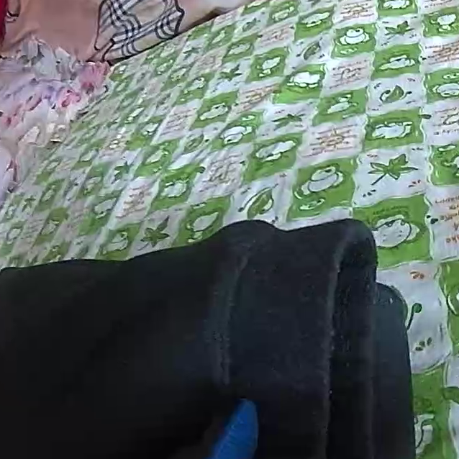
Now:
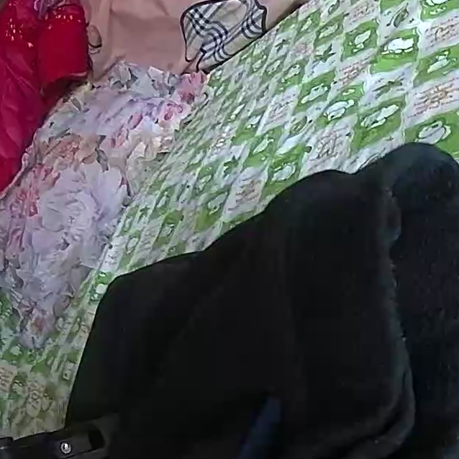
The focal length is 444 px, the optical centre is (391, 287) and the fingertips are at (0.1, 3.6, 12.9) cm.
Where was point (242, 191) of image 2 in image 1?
[131, 201]
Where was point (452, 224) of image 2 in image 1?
[362, 291]
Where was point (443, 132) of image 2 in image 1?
[335, 178]
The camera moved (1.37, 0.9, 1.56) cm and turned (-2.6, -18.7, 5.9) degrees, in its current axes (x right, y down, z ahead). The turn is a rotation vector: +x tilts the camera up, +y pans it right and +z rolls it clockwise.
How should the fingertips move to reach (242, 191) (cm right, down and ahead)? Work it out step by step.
Match in image 1: (131, 201)
Lens distortion: too large to triangulate
Depth ~ 33.0 cm
Right of the camera ~ -11.7 cm
Down from the camera ~ -7.6 cm
Offset = (right, down, depth) - fingertips = (-11.7, -7.6, 33.0) - (0.1, 3.6, 12.9) = (-11.8, -11.2, 20.1) cm
If I closed now, would that point be between the fingertips? no
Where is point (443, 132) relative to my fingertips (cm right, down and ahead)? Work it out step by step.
Match in image 1: (335, 178)
Lens distortion: too large to triangulate
Depth ~ 22.6 cm
Right of the camera ~ 2.8 cm
Down from the camera ~ -8.4 cm
Offset = (right, down, depth) - fingertips = (2.8, -8.4, 22.6) - (0.1, 3.6, 12.9) = (2.7, -12.0, 9.7) cm
If I closed now, would that point be between the fingertips? no
